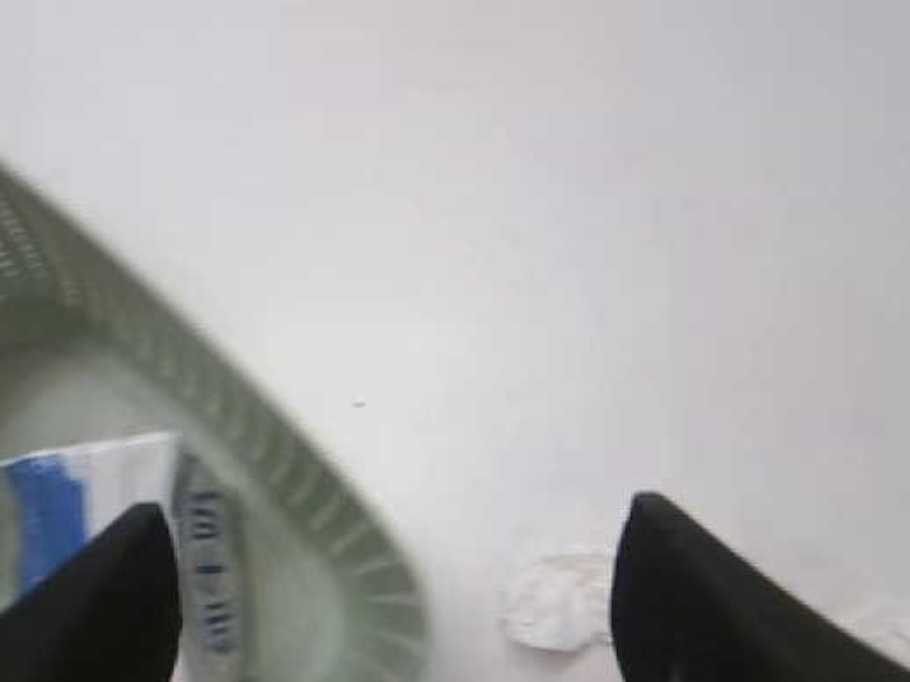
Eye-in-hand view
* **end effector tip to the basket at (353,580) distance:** 0.224 metres
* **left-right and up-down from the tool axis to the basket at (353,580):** 0.016 metres left / 0.135 metres down
